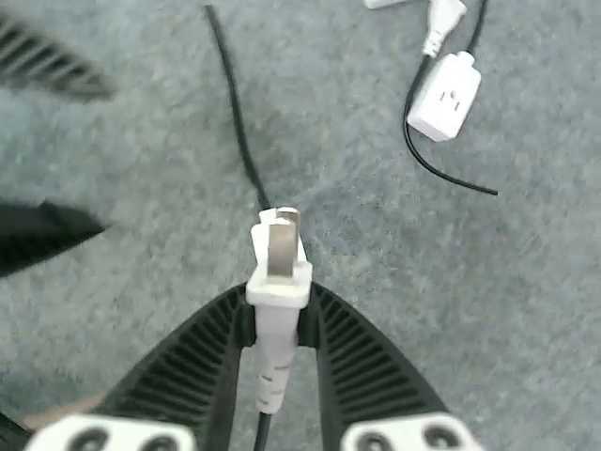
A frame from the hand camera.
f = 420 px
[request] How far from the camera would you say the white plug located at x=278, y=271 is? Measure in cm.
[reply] 10.9 cm
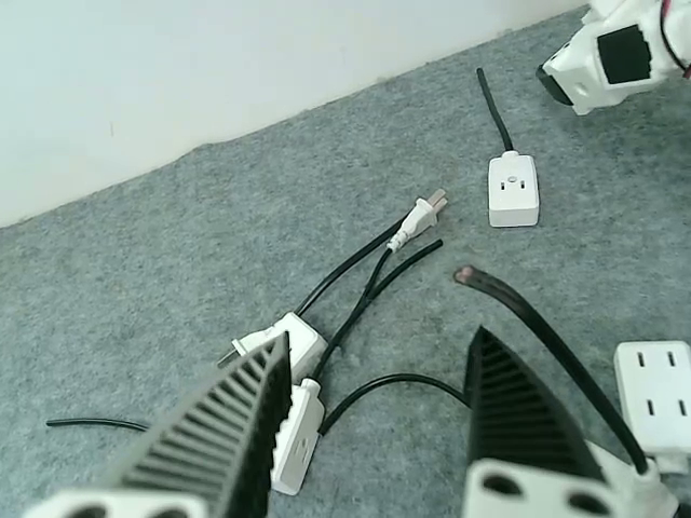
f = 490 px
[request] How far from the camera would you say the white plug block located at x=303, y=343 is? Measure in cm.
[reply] 28.1 cm
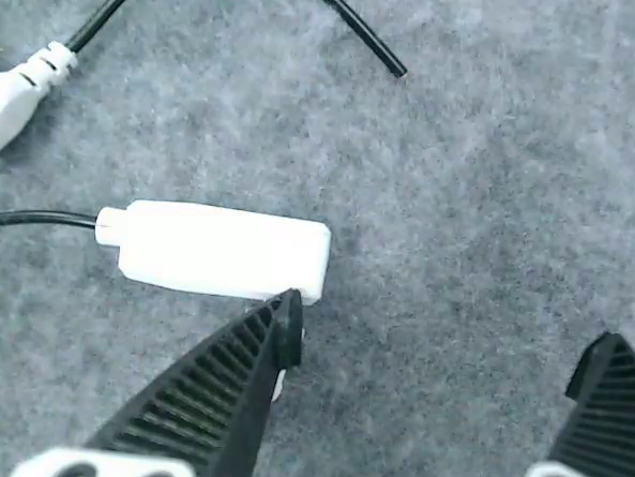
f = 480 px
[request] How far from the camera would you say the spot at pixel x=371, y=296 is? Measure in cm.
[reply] 14.8 cm
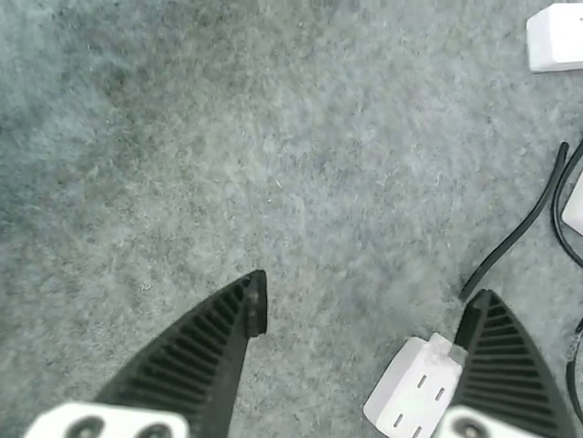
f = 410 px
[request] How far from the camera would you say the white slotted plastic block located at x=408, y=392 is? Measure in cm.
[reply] 20.3 cm
